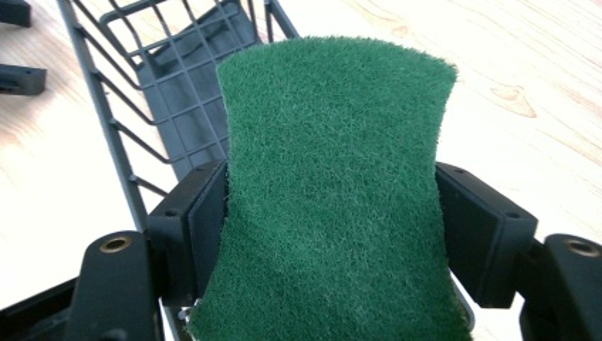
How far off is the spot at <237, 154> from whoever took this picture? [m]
0.087 m
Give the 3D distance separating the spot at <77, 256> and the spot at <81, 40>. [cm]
14.3 cm
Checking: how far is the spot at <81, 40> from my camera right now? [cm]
14.1 cm
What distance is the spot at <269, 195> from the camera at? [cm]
8.4 cm
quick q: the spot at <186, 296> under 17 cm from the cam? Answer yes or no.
yes
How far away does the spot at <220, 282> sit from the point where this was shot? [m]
0.083 m
